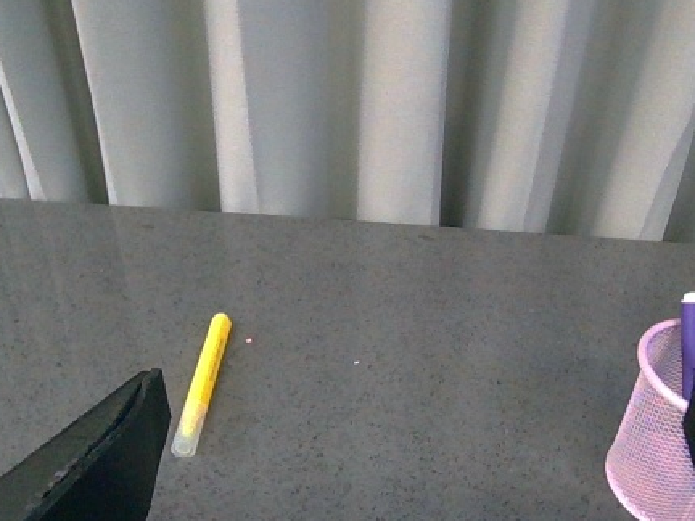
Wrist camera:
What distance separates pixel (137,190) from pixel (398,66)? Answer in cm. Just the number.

30.2

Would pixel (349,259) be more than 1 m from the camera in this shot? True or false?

false

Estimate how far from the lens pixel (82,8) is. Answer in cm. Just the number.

56.0

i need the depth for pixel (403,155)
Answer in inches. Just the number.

24.8

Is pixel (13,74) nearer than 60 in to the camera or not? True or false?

true

